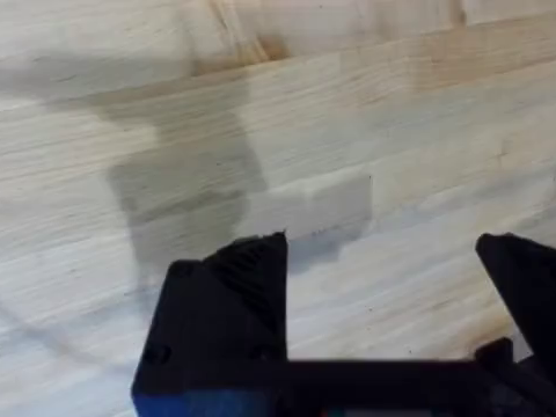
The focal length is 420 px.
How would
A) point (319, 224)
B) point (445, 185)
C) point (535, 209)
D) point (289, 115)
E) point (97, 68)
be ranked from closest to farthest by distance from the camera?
point (97, 68), point (289, 115), point (319, 224), point (445, 185), point (535, 209)

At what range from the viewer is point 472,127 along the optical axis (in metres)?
0.380

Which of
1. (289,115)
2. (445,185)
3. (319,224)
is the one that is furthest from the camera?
(445,185)

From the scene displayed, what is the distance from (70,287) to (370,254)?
0.239 m

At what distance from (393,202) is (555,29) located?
227 millimetres

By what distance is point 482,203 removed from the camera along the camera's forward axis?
1.317 feet

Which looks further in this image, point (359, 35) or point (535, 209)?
point (535, 209)

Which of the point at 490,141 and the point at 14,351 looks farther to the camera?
the point at 490,141

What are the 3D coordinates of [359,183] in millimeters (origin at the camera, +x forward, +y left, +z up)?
(354, -69, 21)

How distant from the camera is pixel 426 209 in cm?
38.1

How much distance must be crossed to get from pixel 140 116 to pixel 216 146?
5.5 centimetres

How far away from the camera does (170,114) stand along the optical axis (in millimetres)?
295

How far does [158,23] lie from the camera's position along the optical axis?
0.925 ft

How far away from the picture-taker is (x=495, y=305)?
17.03 inches

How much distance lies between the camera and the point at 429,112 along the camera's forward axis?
36.2cm

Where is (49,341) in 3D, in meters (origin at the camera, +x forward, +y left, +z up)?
(0.298, 0.160, -0.093)

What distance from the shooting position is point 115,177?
0.291m

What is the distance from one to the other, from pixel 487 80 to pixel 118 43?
0.307 m

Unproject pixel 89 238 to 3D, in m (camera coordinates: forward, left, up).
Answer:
(0.293, 0.129, -0.020)

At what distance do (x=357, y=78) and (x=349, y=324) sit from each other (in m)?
0.213

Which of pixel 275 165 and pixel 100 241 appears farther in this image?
pixel 275 165

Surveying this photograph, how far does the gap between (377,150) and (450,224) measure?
0.109 metres

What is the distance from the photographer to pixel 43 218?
28.2cm
